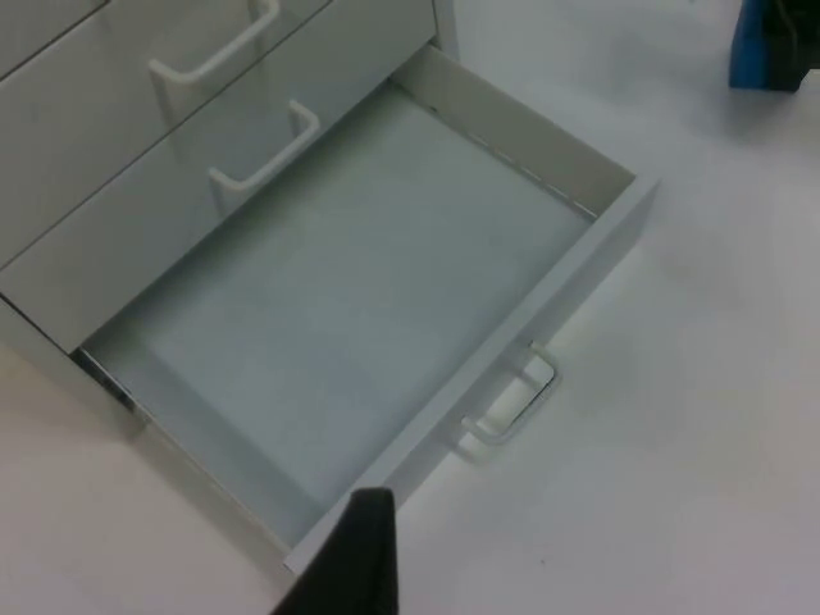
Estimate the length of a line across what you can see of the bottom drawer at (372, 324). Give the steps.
True size ≈ 32.2 cm
Edge pixels: (205, 469), (581, 143)
Apparent size = √((581 - 205)² + (469 - 143)²) = 498 px
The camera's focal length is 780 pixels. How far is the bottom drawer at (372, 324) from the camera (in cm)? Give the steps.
Distance = focal length · true size / apparent size = 780 · 32.2 / 498 = 50.4 cm
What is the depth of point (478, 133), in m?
0.59
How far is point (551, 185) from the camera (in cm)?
56.7
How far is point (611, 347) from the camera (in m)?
0.50
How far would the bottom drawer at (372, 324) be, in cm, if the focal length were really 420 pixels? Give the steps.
Distance = focal length · true size / apparent size = 420 · 32.2 / 498 = 27.2 cm
